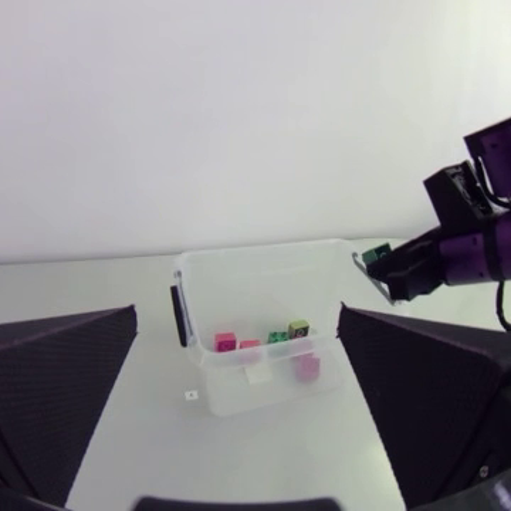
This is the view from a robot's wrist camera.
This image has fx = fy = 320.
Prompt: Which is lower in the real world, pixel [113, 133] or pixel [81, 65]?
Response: Pixel [113, 133]

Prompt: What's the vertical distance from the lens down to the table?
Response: 0.429m

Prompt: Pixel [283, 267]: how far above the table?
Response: 0.145m

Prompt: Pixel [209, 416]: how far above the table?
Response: 0.000m

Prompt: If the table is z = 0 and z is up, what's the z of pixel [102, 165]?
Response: 0.223m

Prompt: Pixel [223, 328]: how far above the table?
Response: 0.041m

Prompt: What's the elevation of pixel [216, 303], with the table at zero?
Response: 0.094m

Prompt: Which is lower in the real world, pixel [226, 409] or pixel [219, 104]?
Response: Pixel [226, 409]

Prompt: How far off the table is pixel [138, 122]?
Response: 0.308m

